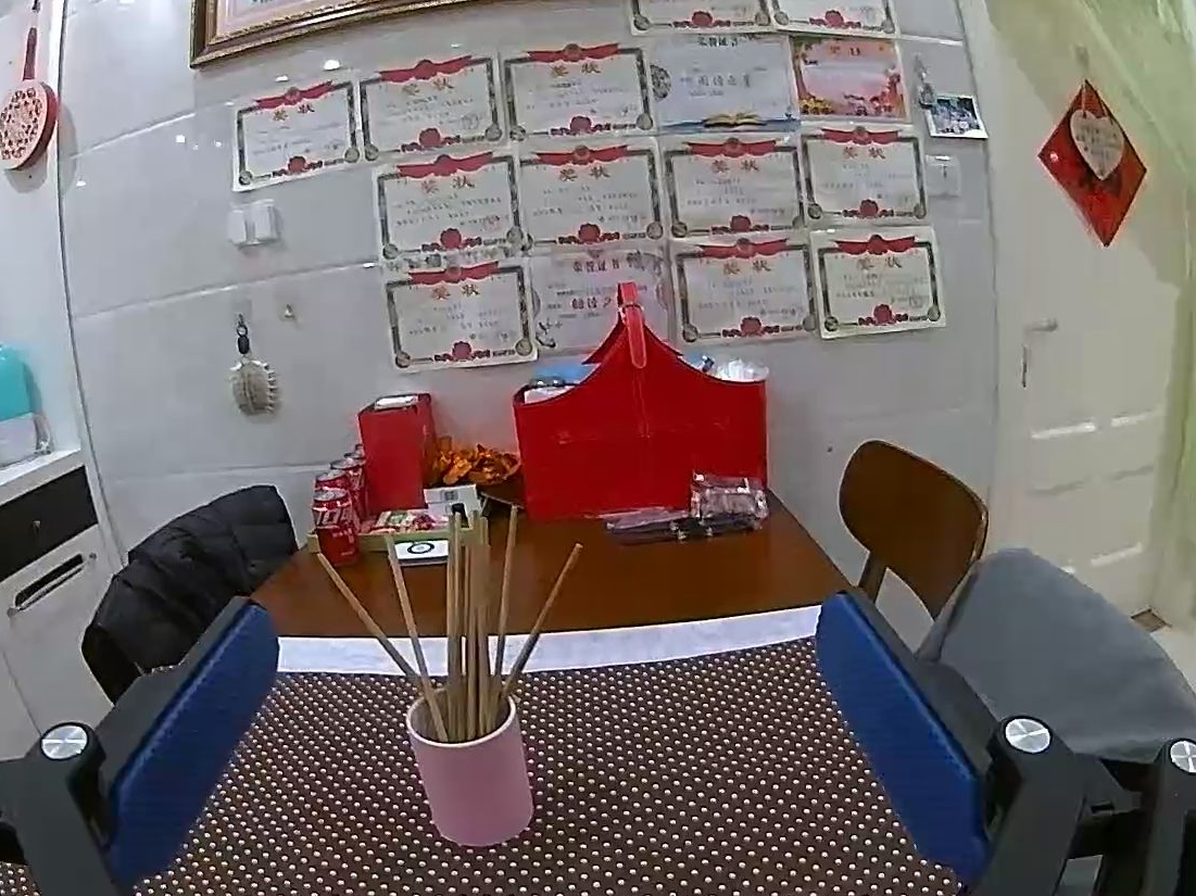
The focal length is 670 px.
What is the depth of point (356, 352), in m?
1.282
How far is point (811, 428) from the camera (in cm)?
125.7
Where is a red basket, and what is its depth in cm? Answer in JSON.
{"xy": [620, 441], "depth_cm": 107.3}
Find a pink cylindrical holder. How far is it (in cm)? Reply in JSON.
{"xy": [476, 784], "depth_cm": 42.0}
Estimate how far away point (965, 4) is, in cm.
104.7
